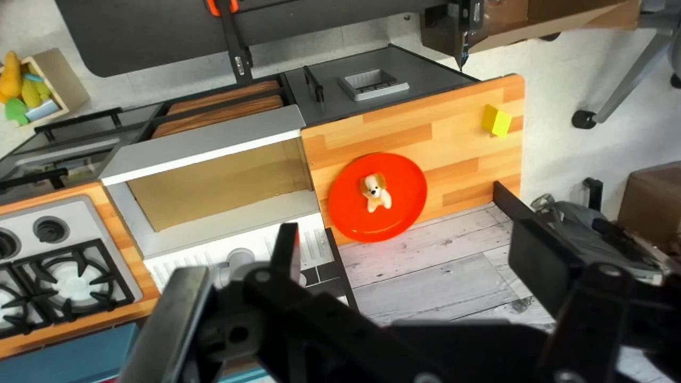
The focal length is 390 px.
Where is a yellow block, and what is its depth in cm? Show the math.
Location: (497, 120)
Edges: (482, 115), (509, 128)
Span in the image = sqrt((509 - 482)**2 + (128 - 115)**2) = 30 px
Actual span ~ 4.9 cm
Distance = focal length * actual span / span in the image = 390 * 4.9 / 30 = 63.7 cm
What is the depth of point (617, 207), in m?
1.524
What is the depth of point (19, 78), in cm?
87.6
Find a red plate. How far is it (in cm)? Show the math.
Location: (345, 212)
Edges: (327, 209), (427, 184)
Span in the image = sqrt((427 - 327)**2 + (209 - 184)**2) = 103 px
Actual span ~ 18.7 cm
Distance = focal length * actual span / span in the image = 390 * 18.7 / 103 = 70.8 cm
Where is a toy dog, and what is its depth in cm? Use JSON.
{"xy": [375, 192], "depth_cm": 67.4}
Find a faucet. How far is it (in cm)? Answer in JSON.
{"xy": [240, 258], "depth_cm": 70.7}
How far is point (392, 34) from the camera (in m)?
1.079
